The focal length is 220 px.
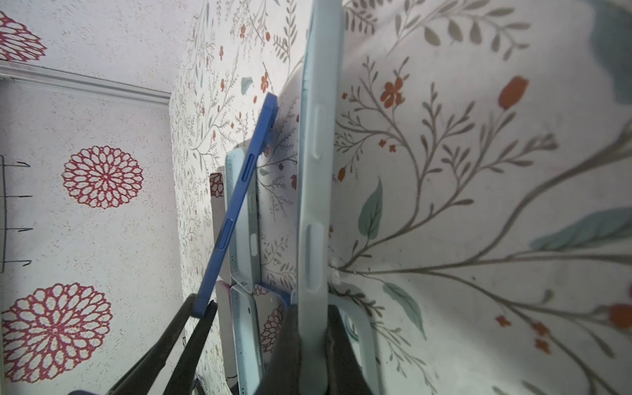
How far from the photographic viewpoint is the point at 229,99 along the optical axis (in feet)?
0.93

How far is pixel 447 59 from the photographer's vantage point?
9.2 cm

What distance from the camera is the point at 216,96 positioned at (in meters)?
0.33

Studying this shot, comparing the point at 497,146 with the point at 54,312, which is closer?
the point at 497,146

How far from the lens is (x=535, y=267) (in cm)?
7.5

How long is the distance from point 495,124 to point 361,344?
0.411ft

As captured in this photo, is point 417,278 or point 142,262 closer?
point 417,278

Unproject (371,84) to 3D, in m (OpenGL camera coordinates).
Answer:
(0.031, 0.055, -0.120)

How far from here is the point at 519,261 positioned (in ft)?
0.26

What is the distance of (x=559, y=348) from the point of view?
71 millimetres

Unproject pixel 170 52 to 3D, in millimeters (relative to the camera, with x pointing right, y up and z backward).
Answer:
(-363, 328, -556)

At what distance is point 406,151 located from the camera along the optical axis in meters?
0.11

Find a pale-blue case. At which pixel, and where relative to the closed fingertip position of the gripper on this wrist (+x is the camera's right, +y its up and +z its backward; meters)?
[316, 171], offset (0.002, 0.057, 0.017)

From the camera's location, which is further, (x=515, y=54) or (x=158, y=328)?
(x=158, y=328)

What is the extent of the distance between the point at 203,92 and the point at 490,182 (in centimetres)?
42.0

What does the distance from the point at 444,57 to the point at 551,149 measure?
0.05m

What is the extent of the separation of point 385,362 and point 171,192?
2.637ft

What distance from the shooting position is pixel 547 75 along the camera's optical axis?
70 mm
